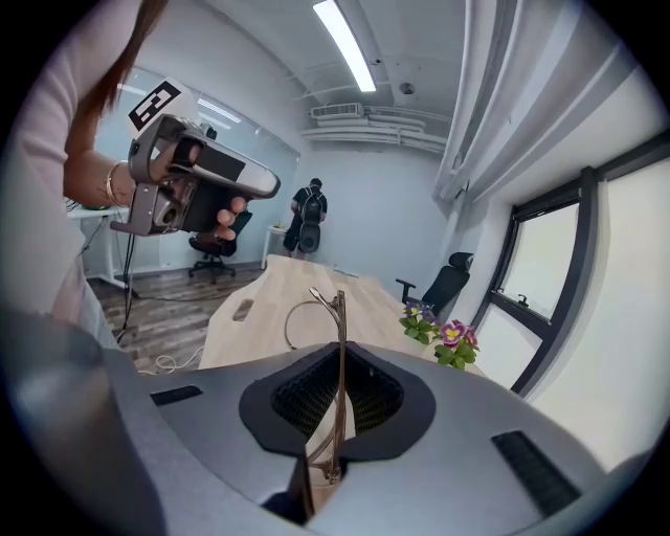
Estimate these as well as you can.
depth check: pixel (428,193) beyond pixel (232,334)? Yes
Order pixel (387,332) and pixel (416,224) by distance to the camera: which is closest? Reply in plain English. Between pixel (387,332) and pixel (416,224), the one closer to the camera is pixel (387,332).
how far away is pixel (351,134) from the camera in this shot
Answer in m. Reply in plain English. Pixel (351,134) is at a depth of 2.28 meters.
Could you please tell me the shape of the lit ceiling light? A long, narrow rectangle
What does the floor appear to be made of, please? Wood or wood-look planks
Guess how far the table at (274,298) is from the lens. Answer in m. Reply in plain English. The table at (274,298) lies at roughly 0.48 meters from the camera.
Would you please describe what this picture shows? A wide-angle view of an office-like room shows a person on the left holding a handheld device with a black-and-white marker, a table with flowers beside it, office chairs, and another person standing near the far wall.
